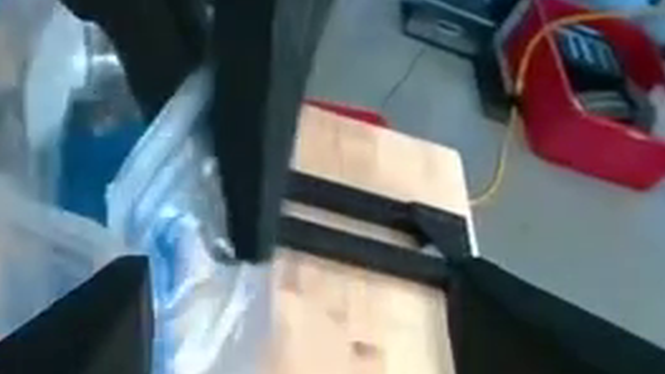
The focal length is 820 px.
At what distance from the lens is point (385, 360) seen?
0.687 metres

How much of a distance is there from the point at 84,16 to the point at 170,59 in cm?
1.9

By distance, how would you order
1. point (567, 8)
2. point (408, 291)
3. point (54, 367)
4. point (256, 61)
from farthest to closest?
point (567, 8), point (408, 291), point (256, 61), point (54, 367)

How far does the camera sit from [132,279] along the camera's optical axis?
97 millimetres

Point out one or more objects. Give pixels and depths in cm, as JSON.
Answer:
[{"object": "bag", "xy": [188, 266], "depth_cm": 13.6}]

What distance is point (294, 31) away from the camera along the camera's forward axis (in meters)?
0.144

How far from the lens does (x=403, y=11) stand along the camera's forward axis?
272.3 cm

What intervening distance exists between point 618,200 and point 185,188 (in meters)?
2.544

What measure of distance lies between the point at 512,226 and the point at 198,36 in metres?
2.159

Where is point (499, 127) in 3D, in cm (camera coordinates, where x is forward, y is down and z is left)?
(252.4, -18.0, -49.0)

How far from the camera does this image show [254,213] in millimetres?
137

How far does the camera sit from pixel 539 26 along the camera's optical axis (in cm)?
262.4

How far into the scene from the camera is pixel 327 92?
2284mm

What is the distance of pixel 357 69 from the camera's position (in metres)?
2.411

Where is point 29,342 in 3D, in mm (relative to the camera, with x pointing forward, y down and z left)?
(77, 15, 29)

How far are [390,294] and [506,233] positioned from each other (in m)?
1.538

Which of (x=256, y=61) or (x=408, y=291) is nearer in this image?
(x=256, y=61)

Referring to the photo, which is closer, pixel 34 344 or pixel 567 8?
pixel 34 344
